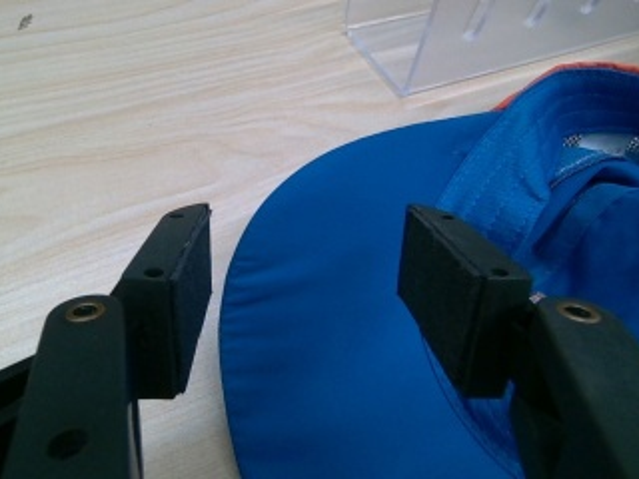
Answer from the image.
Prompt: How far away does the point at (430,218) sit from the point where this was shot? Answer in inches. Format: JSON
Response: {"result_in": 4.0}

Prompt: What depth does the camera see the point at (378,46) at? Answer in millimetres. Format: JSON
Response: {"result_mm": 251}

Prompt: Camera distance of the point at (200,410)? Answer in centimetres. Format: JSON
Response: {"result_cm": 13.4}

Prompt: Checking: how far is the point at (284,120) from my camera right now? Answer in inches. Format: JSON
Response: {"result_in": 8.3}

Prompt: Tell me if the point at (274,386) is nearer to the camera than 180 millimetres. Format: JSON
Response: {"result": true}

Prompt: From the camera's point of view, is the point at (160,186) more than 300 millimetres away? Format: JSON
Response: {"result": false}

